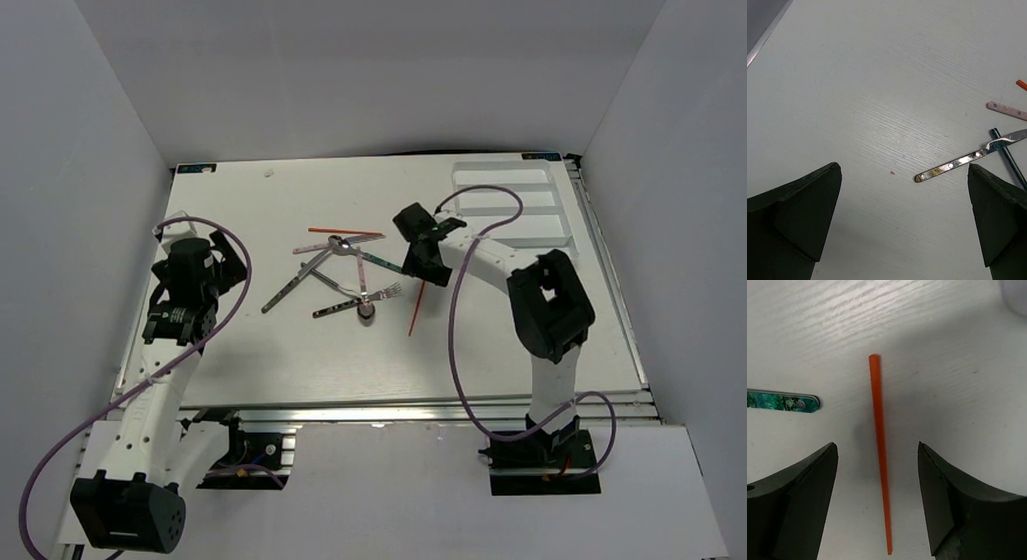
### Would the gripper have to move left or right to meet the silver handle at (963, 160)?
right

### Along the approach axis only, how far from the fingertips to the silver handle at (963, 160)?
about 12.4 cm

